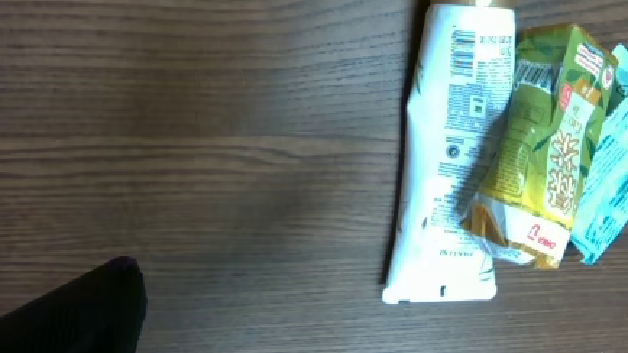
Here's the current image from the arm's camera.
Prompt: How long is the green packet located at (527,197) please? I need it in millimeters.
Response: 134 millimeters

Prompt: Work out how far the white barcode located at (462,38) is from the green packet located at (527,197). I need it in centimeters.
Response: 9 centimeters

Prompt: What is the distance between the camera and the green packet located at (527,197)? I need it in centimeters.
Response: 24 centimeters

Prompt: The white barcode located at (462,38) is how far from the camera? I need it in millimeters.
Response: 258 millimeters

